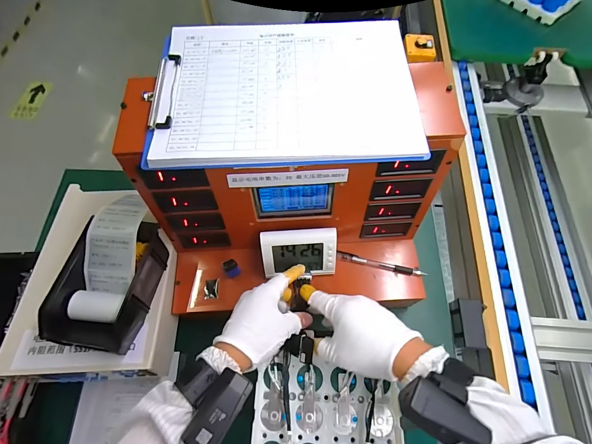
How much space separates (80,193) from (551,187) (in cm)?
136.3

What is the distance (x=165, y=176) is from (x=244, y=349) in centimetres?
22.8

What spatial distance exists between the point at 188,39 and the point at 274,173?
0.215 m

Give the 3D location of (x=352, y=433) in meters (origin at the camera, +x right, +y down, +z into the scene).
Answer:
(0.067, 0.252, 0.386)

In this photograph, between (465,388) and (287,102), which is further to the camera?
(287,102)

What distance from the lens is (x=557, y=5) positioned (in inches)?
33.12

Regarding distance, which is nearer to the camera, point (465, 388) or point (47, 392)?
point (465, 388)

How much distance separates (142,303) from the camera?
0.471 m

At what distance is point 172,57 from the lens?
1.361 feet

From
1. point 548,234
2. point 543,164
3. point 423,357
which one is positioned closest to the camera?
point 423,357

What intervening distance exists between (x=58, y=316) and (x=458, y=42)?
126.4 cm

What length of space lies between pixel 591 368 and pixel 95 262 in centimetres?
120.3

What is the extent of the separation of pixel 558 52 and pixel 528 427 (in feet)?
3.080

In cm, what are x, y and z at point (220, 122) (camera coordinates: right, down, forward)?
(-8.7, -11.5, 37.3)

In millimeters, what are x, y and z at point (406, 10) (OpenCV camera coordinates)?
(484, -933, 1428)

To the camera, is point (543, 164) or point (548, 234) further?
point (543, 164)

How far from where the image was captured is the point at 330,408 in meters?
0.398

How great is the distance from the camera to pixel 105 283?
1.552ft

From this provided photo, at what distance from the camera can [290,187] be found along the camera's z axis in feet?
1.436

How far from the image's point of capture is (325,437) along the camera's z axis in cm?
38.5

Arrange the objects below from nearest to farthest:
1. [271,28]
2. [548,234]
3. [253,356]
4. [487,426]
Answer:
1. [487,426]
2. [253,356]
3. [271,28]
4. [548,234]

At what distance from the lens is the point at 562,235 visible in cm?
104.8

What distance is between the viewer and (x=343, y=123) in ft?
1.218
